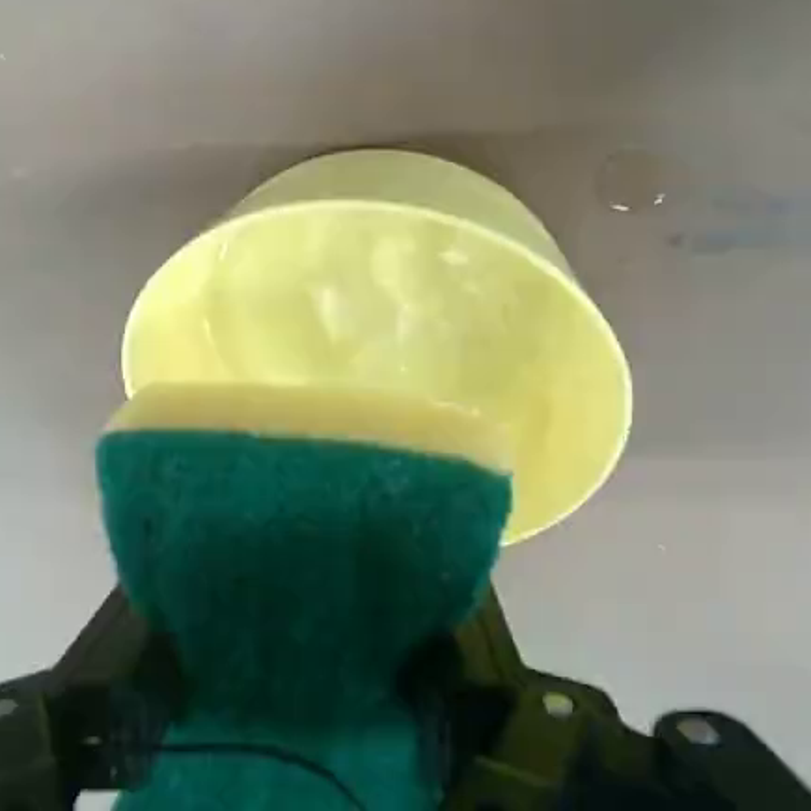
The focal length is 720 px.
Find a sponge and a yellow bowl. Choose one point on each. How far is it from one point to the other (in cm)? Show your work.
Sponge: pixel (302, 522), depth ≈ 10.8 cm
Yellow bowl: pixel (394, 308), depth ≈ 19.3 cm
Offset across the image ≈ 4.4 cm
Depth offset = 19.3 − 10.8 = 8.5 cm
Distance = √(offset across the image² + depth offset²) = √(4.4² + 8.5²) = 9.6 cm
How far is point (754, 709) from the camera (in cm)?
35.2
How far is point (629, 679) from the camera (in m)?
0.345
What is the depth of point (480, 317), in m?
0.189
